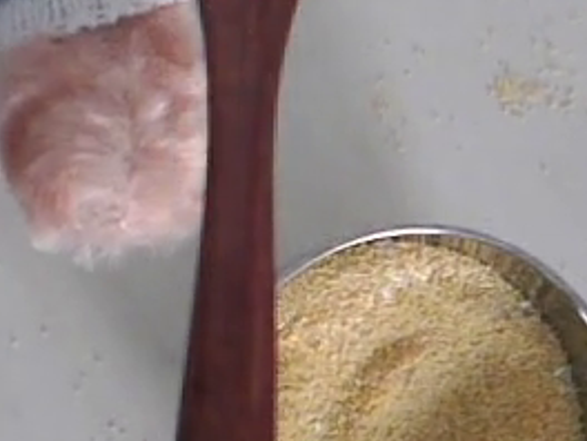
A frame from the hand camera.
### How far is it from the spot at pixel (381, 286) over to the spot at pixel (456, 364)? Report lengths in cm.
4.0

### How far does the camera sit from the spot at pixel (381, 286)? Report lengths in cm.
34.6

### Tell me the distance from the camera to the spot at pixel (312, 381). Report lengths in cm.
34.0

### Distance of the spot at pixel (216, 439) from the lens? Report lengths in cm.
10.3

### How do the spot at pixel (265, 344) and the spot at pixel (521, 346) compare, which is closer to the camera?
spot at pixel (265, 344)

### Where along the depth axis is the spot at pixel (490, 188), counting from the camera? Report lengths in cm.
41.2

### distance camera the spot at pixel (456, 364)
Report lengths in cm.
36.1

